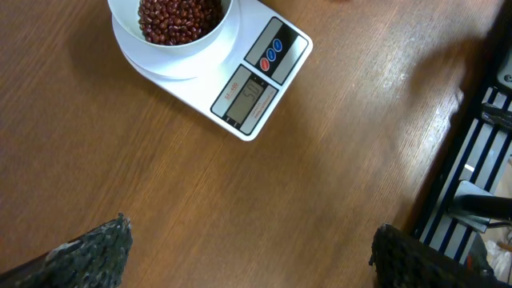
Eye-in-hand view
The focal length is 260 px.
forward reach from fingertips to the scale @ (260,88): 9.4 in
TCP aim correction toward the beans @ (180,16): left 3.1 in / up 2.9 in
depth at the beans @ (180,16): 10.7 in
